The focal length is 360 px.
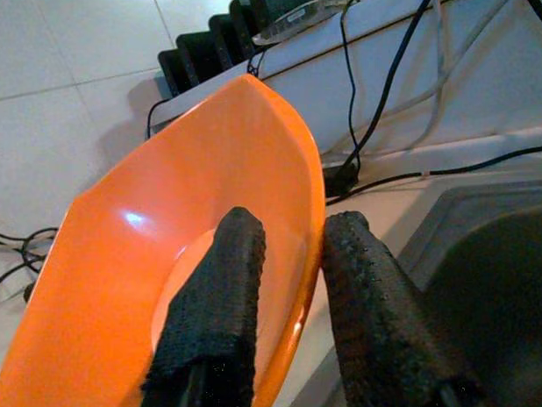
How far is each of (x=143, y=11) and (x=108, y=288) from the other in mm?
819

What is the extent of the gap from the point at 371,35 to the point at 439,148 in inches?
6.45

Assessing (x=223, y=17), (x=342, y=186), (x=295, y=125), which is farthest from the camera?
(x=223, y=17)

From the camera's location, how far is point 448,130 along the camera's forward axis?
0.43m

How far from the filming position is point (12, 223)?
631 millimetres

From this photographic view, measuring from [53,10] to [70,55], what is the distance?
0.10 meters

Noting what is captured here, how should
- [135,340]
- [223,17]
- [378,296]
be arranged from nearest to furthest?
[378,296]
[135,340]
[223,17]

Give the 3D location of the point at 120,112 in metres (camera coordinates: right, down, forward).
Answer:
(-0.341, -0.205, 0.784)

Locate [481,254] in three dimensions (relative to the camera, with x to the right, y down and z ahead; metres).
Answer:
(0.188, 0.046, 0.314)

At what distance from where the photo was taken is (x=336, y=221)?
92 millimetres

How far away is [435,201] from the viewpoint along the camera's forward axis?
0.39m

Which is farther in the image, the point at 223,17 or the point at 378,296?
the point at 223,17

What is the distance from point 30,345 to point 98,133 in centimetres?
65.0

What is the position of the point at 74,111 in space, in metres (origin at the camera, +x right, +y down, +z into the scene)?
(-0.413, -0.192, 0.725)

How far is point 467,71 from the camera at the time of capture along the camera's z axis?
381 millimetres

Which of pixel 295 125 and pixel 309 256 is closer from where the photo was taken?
pixel 309 256

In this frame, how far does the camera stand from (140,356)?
206 millimetres

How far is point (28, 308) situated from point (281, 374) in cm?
19.6

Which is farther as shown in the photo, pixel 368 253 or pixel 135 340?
pixel 135 340

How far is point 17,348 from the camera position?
0.19 meters

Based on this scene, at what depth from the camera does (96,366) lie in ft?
0.65

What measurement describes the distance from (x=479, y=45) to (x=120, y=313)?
415 millimetres

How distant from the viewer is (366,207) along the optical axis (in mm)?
441
